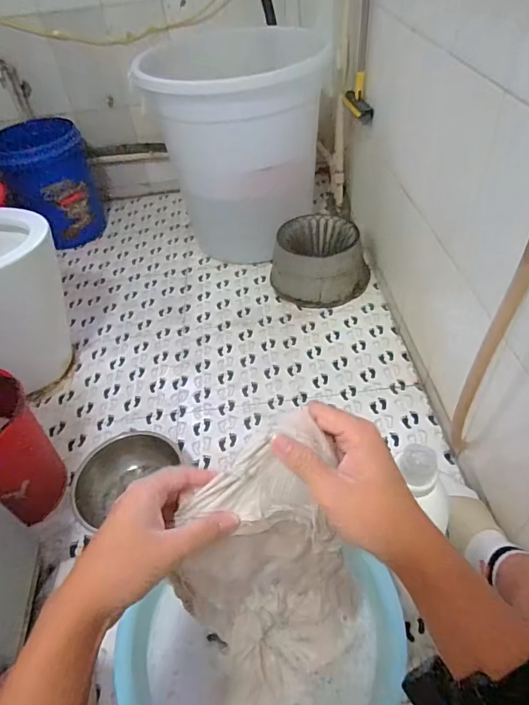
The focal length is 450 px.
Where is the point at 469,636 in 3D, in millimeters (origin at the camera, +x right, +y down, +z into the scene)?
(128, 178, 281)

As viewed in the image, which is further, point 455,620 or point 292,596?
point 292,596

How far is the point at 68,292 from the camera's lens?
1488 mm

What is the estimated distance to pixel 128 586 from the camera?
32.2cm

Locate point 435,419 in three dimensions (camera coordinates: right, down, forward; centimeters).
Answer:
(39.6, 15.6, 103.9)

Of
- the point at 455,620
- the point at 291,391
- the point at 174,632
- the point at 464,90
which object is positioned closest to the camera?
the point at 455,620

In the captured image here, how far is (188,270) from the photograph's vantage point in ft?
5.000

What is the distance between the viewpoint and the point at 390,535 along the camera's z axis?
0.308 meters

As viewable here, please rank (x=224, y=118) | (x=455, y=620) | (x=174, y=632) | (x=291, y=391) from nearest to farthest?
(x=455, y=620) < (x=174, y=632) < (x=291, y=391) < (x=224, y=118)

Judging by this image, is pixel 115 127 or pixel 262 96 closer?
pixel 262 96

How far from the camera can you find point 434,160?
90.5cm

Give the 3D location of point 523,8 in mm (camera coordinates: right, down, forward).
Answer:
(334, -443, 579)

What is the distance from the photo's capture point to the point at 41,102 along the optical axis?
159.1 cm

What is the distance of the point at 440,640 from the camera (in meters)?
0.294

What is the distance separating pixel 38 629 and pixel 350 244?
119.8 centimetres

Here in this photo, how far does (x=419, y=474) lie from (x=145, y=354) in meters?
0.880

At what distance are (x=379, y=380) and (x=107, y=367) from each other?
2.419 feet

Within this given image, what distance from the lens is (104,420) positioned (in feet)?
3.653

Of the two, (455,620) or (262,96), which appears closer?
(455,620)

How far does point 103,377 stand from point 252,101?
2.849ft

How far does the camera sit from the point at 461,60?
741mm

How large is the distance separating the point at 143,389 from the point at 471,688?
39.68 inches

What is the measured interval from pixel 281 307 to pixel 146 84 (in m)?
0.708
